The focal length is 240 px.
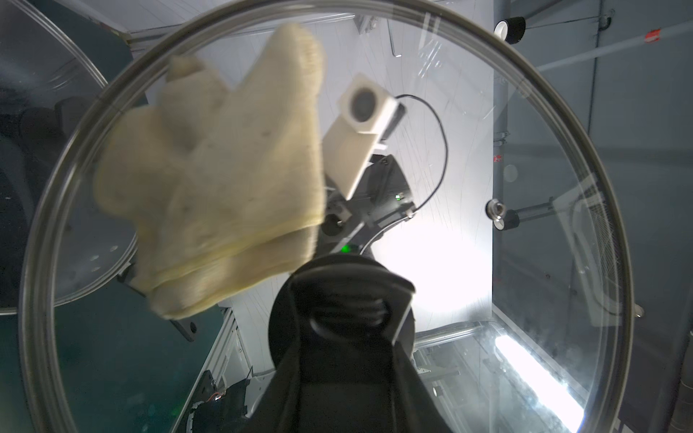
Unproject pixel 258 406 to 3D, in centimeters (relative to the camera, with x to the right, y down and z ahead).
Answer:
(-2.2, 4.8, 6.3)

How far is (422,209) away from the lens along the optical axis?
78.2 centimetres

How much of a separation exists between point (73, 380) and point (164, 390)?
181 millimetres

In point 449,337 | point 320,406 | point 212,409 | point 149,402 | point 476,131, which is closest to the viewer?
point 320,406

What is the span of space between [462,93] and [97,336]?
0.945 m

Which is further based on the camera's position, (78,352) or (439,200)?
(439,200)

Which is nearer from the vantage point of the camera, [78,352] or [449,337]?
[78,352]

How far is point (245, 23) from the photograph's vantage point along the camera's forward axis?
0.121 meters

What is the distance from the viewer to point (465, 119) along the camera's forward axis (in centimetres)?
73.9

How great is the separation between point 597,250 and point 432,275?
752 mm

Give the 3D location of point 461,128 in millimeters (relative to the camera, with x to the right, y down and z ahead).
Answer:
(364, -235, 743)

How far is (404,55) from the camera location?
670 millimetres

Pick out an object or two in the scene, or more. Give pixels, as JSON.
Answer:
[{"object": "glass", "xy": [524, 225]}, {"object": "cloth", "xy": [225, 169]}]

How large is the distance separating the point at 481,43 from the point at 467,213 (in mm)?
777

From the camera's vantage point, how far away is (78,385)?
31.7 centimetres

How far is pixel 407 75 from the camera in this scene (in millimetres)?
684

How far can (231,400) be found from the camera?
51.9cm

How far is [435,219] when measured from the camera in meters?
0.797
